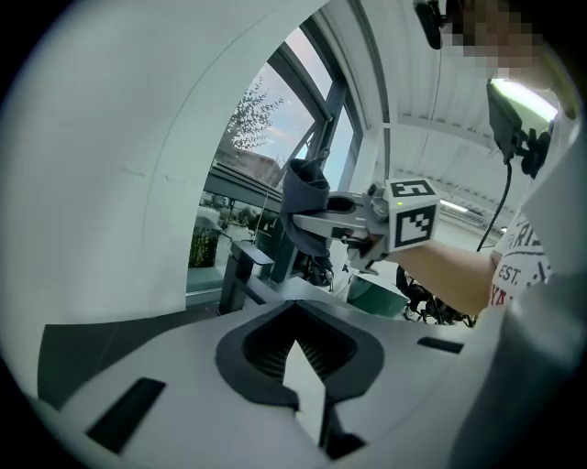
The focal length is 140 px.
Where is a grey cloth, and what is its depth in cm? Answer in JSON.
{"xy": [306, 190], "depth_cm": 15.5}
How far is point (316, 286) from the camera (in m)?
1.435
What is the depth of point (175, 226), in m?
0.215
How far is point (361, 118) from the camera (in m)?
1.340
